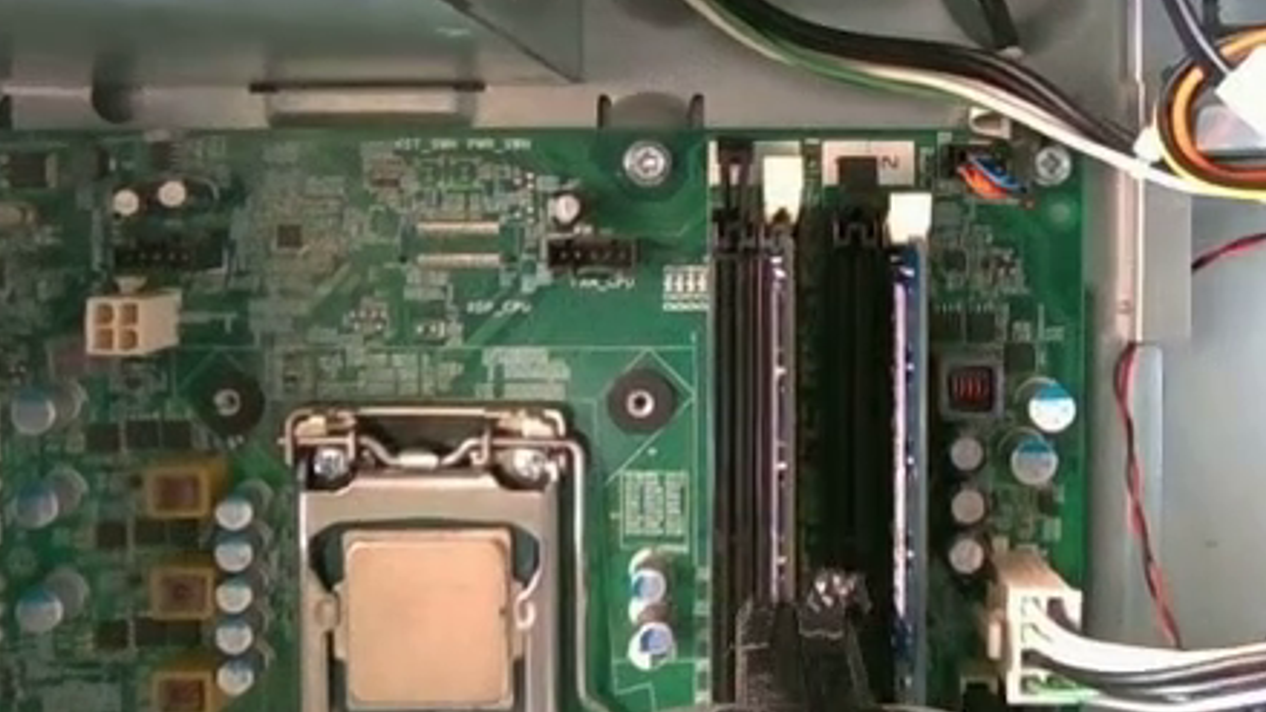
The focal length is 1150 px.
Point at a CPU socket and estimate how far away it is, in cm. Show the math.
Location: (425, 606)
Endpoints: (300, 592), (559, 584)
Size in the image = √((559 − 300)² + (592 − 584)²) = 259 px
Real size ≈ 4.6 cm
Distance = focal length × real size / size in the image = 1150 × 4.6 / 259 = 20.4 cm
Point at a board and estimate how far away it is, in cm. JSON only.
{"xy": [471, 272], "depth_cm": 20.6}
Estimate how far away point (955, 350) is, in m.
0.204
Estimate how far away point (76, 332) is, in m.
0.206
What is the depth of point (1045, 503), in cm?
20.2
